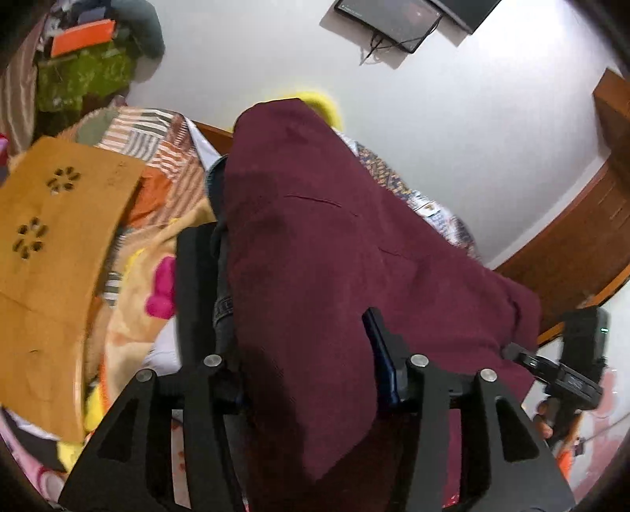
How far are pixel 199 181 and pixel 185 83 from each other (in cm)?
82.8

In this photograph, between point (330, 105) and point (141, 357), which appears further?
point (330, 105)

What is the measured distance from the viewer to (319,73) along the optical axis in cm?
87.1

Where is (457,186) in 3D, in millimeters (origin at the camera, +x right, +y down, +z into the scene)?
(919, -442, 1322)

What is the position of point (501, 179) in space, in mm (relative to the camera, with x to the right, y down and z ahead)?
(1263, -508, 1227)

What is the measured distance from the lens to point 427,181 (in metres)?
1.323

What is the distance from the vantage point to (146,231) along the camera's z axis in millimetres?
399

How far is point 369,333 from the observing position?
94 millimetres

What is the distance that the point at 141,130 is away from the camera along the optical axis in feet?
1.450

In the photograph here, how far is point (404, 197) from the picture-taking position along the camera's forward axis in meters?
0.534

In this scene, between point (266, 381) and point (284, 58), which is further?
point (284, 58)

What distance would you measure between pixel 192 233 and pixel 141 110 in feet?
1.926

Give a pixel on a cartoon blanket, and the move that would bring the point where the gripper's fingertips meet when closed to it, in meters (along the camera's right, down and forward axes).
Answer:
(138, 299), offset (-0.219, 0.022, 0.107)

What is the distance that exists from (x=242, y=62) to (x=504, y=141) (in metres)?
1.507

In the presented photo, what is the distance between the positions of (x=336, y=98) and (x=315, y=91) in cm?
10.5

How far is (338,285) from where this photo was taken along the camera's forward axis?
3.71 inches

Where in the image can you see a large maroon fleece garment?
(315,236)

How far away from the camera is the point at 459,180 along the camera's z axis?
128.8 centimetres
